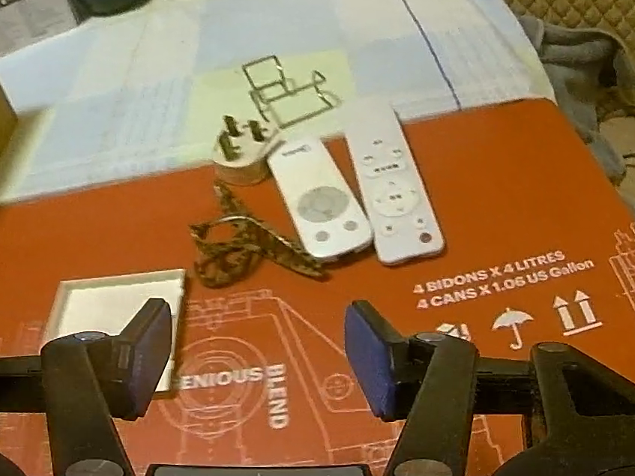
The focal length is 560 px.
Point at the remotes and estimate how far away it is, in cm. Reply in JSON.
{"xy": [323, 199], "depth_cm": 35.5}
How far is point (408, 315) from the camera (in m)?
0.292
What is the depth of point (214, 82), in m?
0.520
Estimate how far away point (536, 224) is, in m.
0.314
